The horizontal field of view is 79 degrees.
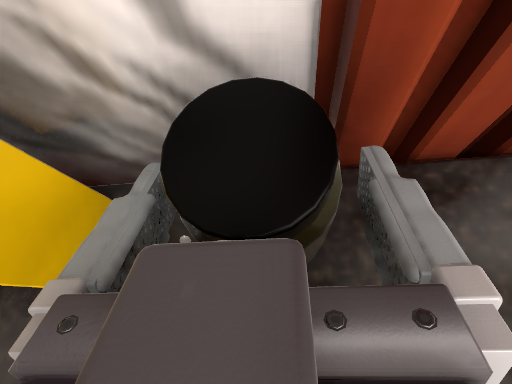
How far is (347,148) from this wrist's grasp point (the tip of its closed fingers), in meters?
0.06

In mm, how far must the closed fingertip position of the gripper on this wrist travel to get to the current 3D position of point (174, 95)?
66

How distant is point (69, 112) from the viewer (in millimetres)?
180

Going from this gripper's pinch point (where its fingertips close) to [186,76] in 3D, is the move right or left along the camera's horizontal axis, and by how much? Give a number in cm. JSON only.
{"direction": "left", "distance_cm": 3.8}

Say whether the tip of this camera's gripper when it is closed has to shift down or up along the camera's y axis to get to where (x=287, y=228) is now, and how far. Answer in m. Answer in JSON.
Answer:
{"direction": "down", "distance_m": 0.018}

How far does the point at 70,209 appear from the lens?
0.576 ft

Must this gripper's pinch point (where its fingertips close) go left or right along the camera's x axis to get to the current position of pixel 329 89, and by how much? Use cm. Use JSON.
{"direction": "right", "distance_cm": 3.4}

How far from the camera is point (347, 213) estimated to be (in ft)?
0.64

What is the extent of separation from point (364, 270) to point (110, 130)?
18.0 cm

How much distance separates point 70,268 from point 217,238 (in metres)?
0.05

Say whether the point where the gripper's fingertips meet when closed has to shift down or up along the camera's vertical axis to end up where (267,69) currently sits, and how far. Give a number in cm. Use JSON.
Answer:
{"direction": "up", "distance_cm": 5.3}

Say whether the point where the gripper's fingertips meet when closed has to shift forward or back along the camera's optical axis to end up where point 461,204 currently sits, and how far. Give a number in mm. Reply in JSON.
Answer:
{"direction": "forward", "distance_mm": 30}

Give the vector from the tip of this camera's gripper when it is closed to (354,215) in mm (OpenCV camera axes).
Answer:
(58, 22, 36)

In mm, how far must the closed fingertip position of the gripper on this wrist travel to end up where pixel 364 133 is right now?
64

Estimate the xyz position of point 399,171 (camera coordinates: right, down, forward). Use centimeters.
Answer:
(9.3, -1.3, 20.0)

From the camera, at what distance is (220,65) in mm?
147

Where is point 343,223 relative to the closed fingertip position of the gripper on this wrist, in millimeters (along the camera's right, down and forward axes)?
(51, 27, 36)

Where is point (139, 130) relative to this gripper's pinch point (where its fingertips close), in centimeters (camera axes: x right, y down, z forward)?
(-7.9, -3.3, 4.2)

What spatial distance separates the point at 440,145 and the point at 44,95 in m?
0.23

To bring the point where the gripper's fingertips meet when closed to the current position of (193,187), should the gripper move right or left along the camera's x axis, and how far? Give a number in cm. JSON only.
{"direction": "left", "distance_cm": 2.5}
